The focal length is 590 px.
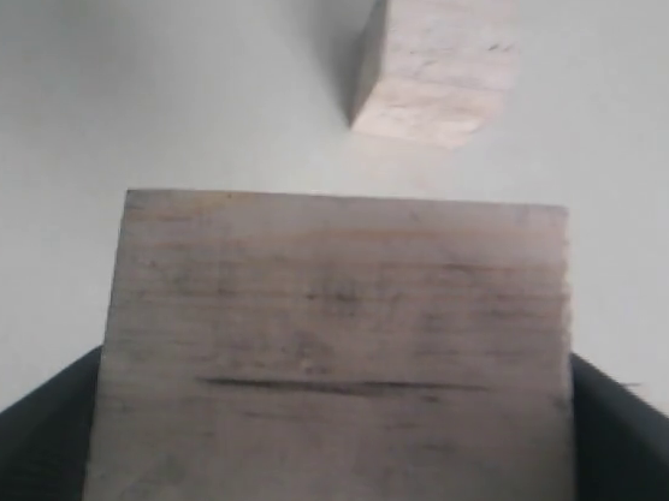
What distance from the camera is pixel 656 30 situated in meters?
0.37

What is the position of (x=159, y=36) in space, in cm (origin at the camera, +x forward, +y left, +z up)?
(30.7, 9.2, 11.2)

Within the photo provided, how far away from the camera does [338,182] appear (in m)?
0.31

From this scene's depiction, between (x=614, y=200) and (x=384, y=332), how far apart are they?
0.942 ft

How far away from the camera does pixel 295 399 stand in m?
0.10

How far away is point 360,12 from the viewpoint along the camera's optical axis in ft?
1.08

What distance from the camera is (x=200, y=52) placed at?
309 mm

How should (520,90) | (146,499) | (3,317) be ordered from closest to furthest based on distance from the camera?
(146,499) → (3,317) → (520,90)

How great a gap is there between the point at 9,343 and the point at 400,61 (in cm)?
21.5

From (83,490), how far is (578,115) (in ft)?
1.08

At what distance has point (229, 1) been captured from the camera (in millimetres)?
318

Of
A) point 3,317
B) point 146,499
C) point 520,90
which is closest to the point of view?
point 146,499

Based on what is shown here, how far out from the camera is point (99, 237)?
283 mm

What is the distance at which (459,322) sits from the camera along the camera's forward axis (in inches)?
3.89

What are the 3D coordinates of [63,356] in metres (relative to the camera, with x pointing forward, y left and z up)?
(0.272, 0.123, -0.048)

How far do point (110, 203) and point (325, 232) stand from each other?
0.706ft

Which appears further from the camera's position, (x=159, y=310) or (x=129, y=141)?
(x=129, y=141)

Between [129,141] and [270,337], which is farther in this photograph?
[129,141]

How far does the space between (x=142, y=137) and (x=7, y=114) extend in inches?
2.50

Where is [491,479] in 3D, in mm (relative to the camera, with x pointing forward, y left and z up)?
(95, -25, -36)

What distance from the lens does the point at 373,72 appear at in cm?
27.3
